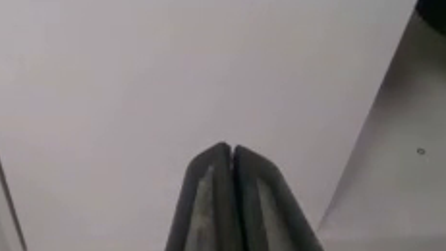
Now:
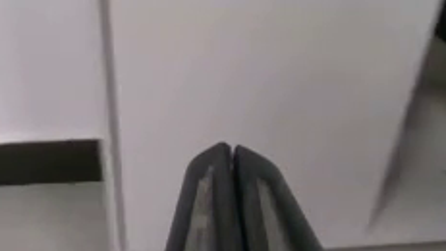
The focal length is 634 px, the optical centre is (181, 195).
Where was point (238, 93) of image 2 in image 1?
[157, 82]
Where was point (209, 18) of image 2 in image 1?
out of view
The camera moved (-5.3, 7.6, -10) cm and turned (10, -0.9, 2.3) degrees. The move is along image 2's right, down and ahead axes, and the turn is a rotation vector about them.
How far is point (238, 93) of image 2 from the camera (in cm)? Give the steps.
In image 1: (157, 82)
Lens distortion: small
Without the rotation = (157, 82) rotated by (-10, 0.9, -2.3) degrees = (165, 195)
Parallax in y = 195 - 93 = 102 px
Pixels from centre = 195 - 195 = 0 px
Depth = (focal length * move down - pixels from centre * move ahead) / parallax = (634 * 7.6 - 0 * (-10)) / 102 = (4818.4 - 0) / 102 = 4818.4 / 102 = 47.2 cm
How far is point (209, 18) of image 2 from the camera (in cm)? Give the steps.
In image 1: out of view, so can't triangulate
Depth by eye ≈ 43.1 cm
